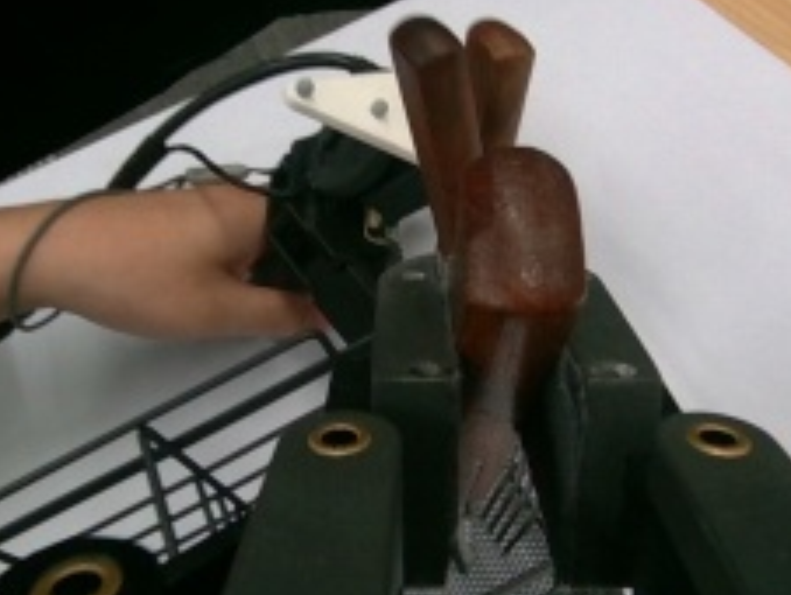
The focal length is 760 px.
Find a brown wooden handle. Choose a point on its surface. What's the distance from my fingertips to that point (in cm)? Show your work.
Where the fingertips would meet: at (481, 330), depth ≈ 11.2 cm
Brown wooden handle: at (432, 64), depth ≈ 13.5 cm
Ahead = object depth − fingertip depth = 13.5 − 11.2 = 2.3 cm
Right of the fingertips ≈ -0.7 cm
Down from the fingertips ≈ -4.6 cm
Total distance = √(ahead² + right² + down²) = √(2.3² + (-0.7)² + (-4.6)²) = 5.2 cm
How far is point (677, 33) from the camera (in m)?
0.442
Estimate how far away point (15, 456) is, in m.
0.372
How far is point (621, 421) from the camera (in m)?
0.076
